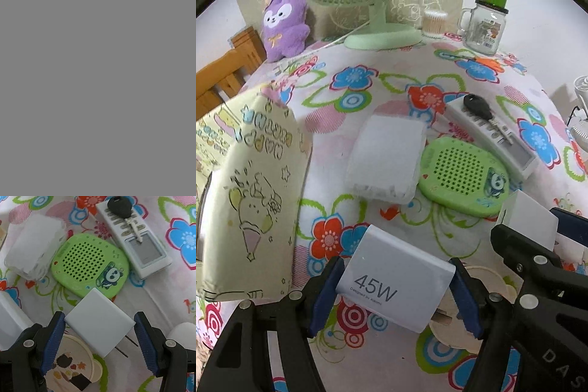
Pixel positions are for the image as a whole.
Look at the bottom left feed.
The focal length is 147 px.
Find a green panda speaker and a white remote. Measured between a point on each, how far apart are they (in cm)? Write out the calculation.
Green panda speaker: at (89, 264), depth ~ 17.0 cm
White remote: at (139, 248), depth ~ 16.1 cm
Difference in the image plane ~ 6.0 cm
Depth difference = 17.0 - 16.1 = 0.9 cm
Total distance = sqrt(difference in the image plane**2 + depth difference**2) = sqrt(6.0**2 + 0.9**2) = 6.1 cm
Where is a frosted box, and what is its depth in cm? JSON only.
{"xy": [36, 245], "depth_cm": 16.2}
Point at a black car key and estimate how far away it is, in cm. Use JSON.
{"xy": [121, 206], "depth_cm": 17.1}
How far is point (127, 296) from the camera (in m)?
0.163
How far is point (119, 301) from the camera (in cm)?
16.2
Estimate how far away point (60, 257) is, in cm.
17.8
